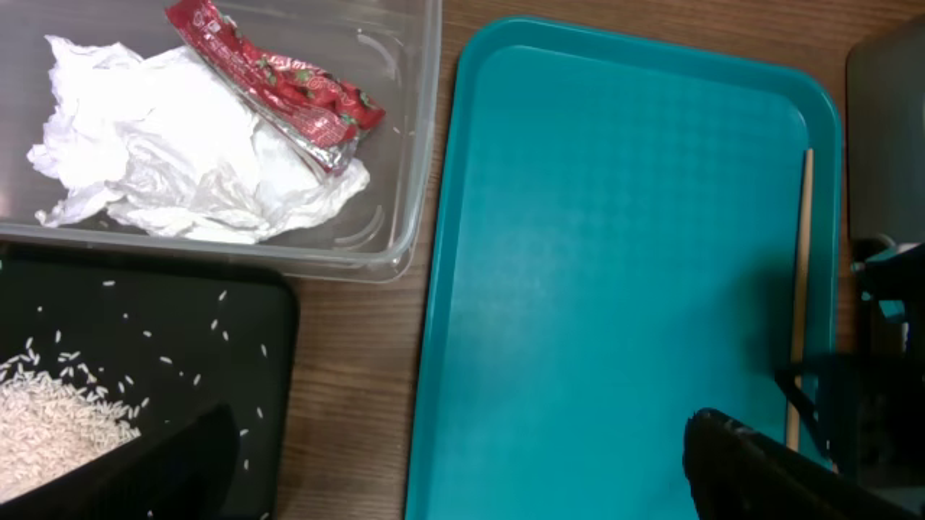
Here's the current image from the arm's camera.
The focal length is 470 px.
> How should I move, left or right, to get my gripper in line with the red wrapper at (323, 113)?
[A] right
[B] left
B
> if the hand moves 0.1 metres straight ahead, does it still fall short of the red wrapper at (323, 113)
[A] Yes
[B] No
A
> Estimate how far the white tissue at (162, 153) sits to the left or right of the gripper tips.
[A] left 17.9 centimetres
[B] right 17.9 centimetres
A
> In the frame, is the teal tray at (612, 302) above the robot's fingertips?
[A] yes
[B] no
A
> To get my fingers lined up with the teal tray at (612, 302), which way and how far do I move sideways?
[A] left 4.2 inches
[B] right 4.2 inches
B
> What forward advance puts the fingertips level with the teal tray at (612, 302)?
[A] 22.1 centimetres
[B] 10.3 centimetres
A
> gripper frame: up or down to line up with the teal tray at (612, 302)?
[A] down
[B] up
A
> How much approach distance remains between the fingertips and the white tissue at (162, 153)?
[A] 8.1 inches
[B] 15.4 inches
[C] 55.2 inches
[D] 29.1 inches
A
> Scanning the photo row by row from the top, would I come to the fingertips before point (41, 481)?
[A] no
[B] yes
B
